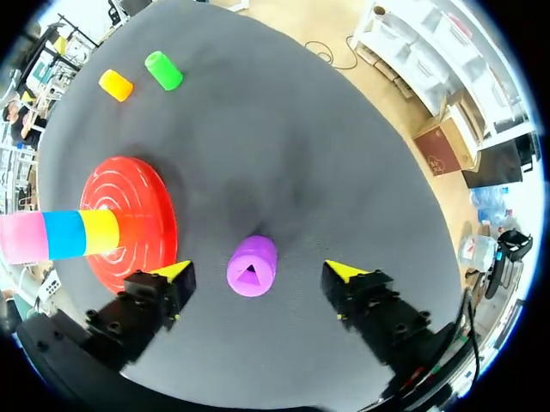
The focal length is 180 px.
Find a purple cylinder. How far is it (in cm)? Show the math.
Location: (253, 263)
Edge pixels: (230, 260), (275, 271)
Apparent size = sqrt((275 - 230)**2 + (271 - 260)**2) = 46 px
Actual size ~ 2.9 cm
Distance = focal length * actual size / apparent size = 180 * 2.9 / 46 = 11.3 cm
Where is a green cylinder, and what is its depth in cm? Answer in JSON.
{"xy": [159, 64], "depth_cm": 13.3}
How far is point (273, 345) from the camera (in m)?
0.152
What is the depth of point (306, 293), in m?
0.151
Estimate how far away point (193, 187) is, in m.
0.163
